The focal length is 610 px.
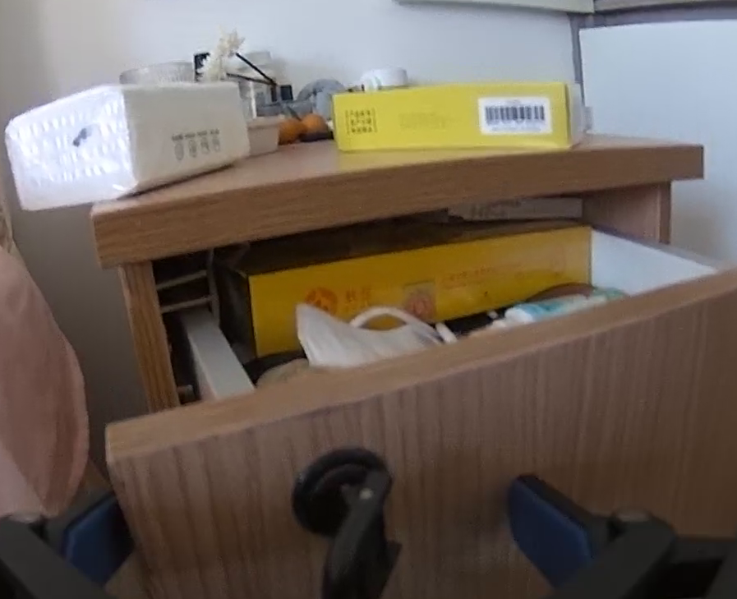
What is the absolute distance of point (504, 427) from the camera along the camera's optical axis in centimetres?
13.9

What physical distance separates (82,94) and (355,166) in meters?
0.146

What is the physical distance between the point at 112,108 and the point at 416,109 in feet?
0.623

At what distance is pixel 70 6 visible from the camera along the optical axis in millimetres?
571

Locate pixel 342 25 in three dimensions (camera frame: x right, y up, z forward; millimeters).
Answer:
(-30, 349, 716)

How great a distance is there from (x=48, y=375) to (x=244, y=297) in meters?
0.171

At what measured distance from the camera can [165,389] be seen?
28.9 centimetres

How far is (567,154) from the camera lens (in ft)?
1.094

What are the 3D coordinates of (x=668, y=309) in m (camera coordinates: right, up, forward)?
(0.083, -0.002, 0.154)

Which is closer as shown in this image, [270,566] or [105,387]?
[270,566]

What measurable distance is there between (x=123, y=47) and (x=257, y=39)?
0.160 m

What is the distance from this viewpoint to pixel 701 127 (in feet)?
2.301

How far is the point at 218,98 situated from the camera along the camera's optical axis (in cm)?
35.9

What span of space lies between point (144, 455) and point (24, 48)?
64.7 cm

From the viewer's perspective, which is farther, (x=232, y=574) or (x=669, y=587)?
(x=232, y=574)

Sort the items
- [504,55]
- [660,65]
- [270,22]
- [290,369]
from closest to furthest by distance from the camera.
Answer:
1. [290,369]
2. [270,22]
3. [660,65]
4. [504,55]

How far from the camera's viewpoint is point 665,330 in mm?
155

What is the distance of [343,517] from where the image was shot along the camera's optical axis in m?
0.123

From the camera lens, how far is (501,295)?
1.349ft

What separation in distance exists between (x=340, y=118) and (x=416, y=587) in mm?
331

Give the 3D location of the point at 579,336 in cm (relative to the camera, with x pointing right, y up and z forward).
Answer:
(5.2, -0.9, 14.3)

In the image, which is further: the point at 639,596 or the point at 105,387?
the point at 105,387

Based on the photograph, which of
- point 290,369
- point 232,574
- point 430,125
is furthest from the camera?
point 430,125
